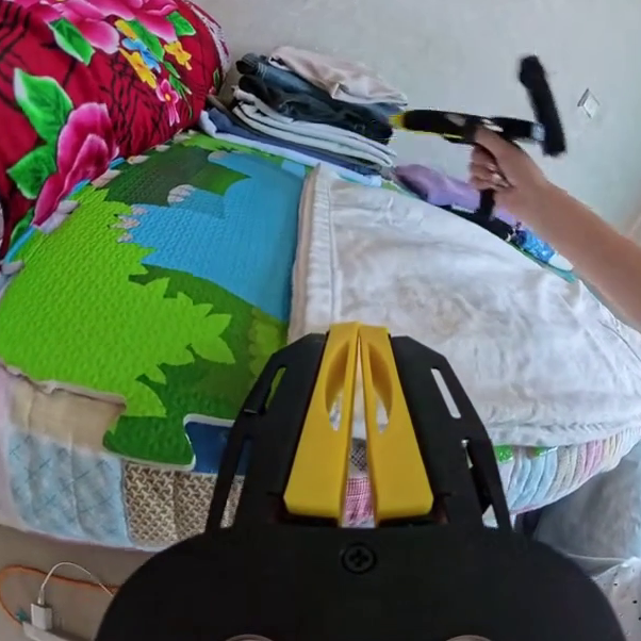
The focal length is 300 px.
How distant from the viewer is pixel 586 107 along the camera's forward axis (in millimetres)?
896

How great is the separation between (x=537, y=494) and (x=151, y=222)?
57.1 cm

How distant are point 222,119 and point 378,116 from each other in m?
0.391

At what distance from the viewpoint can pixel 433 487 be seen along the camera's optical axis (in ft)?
0.200

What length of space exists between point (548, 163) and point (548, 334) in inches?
54.53

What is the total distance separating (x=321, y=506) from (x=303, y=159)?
0.765 m

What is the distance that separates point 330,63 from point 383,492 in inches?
35.20

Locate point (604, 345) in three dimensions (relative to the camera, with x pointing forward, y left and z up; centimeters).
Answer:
(51.9, -69.1, -6.3)

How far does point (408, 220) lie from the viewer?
0.548 meters

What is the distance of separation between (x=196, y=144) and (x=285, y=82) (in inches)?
10.03

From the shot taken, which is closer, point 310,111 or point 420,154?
point 310,111

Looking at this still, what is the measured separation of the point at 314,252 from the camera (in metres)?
0.315

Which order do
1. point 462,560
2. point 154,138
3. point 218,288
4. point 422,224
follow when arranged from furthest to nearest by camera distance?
point 422,224
point 154,138
point 218,288
point 462,560

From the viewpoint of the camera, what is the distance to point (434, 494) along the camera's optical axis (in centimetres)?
5.9

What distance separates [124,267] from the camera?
0.230m

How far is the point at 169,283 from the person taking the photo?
0.788ft

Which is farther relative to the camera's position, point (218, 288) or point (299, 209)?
point (299, 209)

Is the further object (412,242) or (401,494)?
(412,242)

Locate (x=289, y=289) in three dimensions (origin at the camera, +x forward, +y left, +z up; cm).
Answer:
(30.0, 3.2, 3.1)

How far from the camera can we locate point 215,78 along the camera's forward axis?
624mm

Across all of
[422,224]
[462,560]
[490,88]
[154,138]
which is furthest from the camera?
[490,88]

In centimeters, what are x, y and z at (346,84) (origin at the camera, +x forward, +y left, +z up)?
(58.1, -4.1, 55.7)

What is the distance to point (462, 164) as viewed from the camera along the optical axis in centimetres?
119.2
